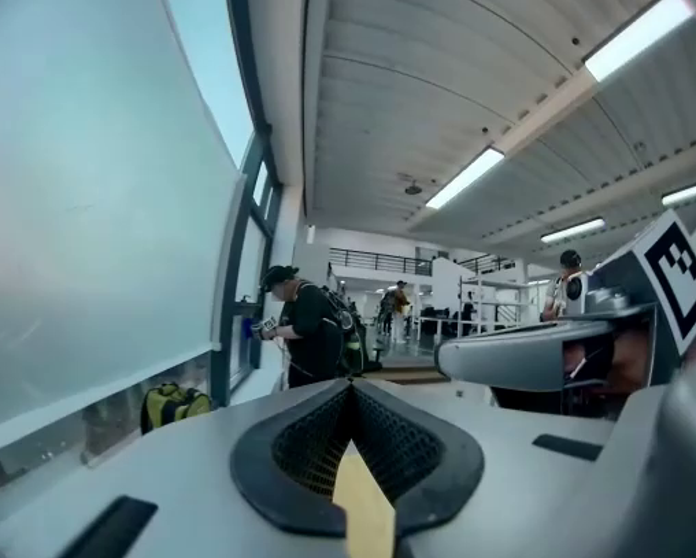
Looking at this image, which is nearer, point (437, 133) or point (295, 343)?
point (295, 343)

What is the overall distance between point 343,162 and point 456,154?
4.371ft

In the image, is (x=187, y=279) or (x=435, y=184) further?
(x=435, y=184)

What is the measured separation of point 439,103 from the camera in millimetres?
1381

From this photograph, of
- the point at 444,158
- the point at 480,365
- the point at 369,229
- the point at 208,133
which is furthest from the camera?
the point at 369,229

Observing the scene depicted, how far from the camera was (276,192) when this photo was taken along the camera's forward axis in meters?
2.365

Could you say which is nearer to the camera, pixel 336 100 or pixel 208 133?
pixel 208 133

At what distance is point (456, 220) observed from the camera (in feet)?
11.406

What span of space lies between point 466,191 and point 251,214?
276.6 cm

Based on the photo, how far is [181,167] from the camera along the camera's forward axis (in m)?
0.693

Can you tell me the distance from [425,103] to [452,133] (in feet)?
1.504

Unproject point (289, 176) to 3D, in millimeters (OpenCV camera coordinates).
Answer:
(-683, -1207, 2243)

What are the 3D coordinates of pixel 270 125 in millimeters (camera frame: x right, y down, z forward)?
(-666, -1321, 1487)

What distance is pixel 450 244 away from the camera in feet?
13.263

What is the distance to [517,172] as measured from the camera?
197.2 cm

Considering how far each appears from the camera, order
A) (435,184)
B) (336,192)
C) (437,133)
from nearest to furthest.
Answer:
(437,133) → (435,184) → (336,192)

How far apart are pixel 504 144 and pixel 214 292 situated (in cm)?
275.9

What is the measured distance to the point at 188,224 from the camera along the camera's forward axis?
0.838 meters

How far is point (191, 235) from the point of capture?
87.3cm

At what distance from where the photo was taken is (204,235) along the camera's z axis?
1010 mm

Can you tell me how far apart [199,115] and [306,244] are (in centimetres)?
173.6

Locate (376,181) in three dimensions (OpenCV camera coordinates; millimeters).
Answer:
(385, -1343, 2689)

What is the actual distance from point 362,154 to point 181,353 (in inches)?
97.19
